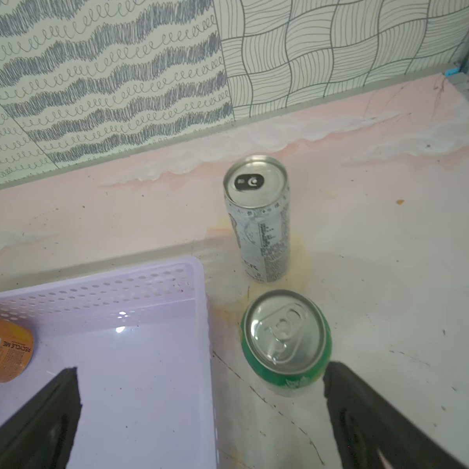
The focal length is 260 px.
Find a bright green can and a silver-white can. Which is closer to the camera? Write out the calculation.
Bright green can: at (285, 326), depth ≈ 18.6 cm
Silver-white can: at (256, 186), depth ≈ 21.8 cm
Depths: 18.6 < 21.8
Closer: bright green can
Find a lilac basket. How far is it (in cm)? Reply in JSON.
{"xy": [121, 324], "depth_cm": 34.6}
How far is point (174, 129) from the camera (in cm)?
54.0
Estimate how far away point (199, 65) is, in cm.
44.3
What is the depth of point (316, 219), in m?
0.35
